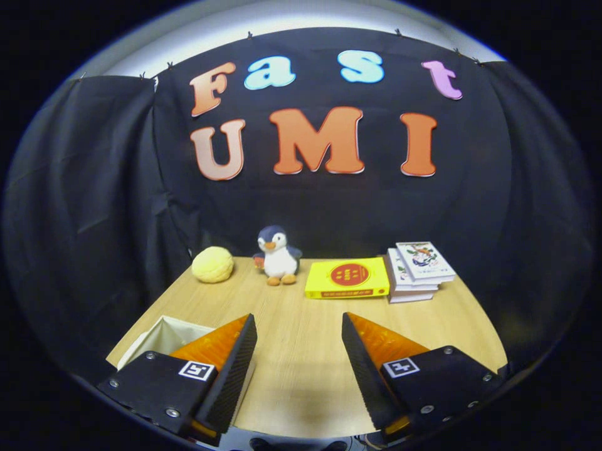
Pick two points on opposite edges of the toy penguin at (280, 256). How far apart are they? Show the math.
Actual size ≈ 14.0 cm
Edges: (260, 252), (298, 261)
Size in the image = √((298 − 260)² + (261 − 252)²) = 39 px
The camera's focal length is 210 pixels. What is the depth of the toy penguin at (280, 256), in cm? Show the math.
Distance from the camera = focal length × actual size / size in the image = 210 × 14.0 / 39 = 75.4 cm
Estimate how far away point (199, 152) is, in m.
0.90
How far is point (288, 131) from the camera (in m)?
0.77
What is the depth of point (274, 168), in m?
0.85
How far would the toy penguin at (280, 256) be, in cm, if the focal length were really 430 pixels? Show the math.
Distance from the camera = focal length × actual size / size in the image = 430 × 14.0 / 39 = 154.4 cm
